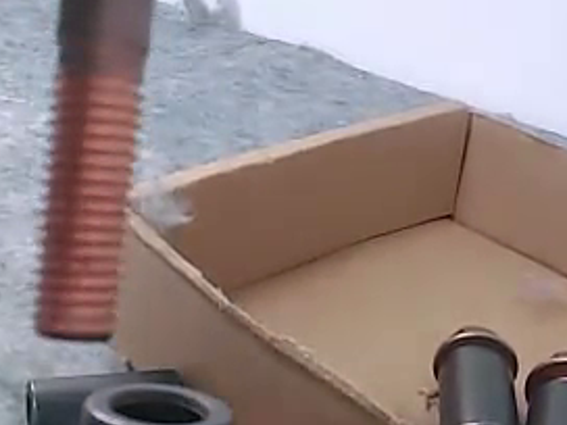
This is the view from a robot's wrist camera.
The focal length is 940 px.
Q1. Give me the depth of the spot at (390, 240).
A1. 321mm

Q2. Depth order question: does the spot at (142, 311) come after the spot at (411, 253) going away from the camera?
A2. nope

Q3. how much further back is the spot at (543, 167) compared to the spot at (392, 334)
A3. 49mm

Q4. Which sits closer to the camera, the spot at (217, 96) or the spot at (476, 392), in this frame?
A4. the spot at (476, 392)

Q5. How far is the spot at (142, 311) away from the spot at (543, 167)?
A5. 154mm

